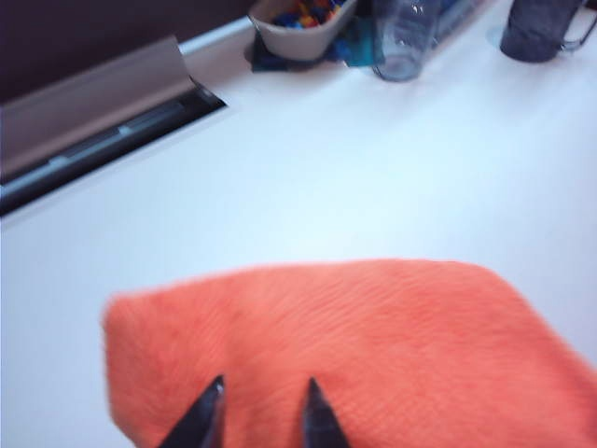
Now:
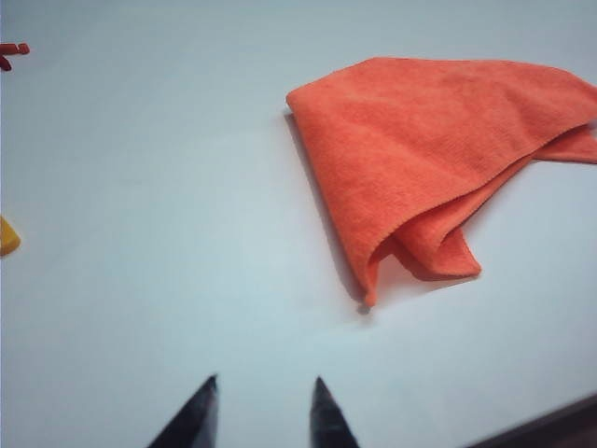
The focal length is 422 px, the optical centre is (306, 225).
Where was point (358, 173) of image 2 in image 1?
out of view
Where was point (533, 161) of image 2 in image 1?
out of view
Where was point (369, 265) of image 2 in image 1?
out of view
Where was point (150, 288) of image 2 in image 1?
out of view
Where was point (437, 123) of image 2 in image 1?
out of view
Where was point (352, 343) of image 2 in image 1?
out of view
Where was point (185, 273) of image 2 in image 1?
out of view
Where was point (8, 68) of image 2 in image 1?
out of view
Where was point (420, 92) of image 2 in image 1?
out of view
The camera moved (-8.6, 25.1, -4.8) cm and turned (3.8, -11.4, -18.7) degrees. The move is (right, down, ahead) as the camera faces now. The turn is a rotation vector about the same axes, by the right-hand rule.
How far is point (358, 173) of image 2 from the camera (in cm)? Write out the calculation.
Match in image 1: out of view, so can't triangulate
Estimated depth ≈ 22.3 cm
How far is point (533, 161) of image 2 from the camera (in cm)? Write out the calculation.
Match in image 1: out of view, so can't triangulate
Estimated depth ≈ 27.8 cm
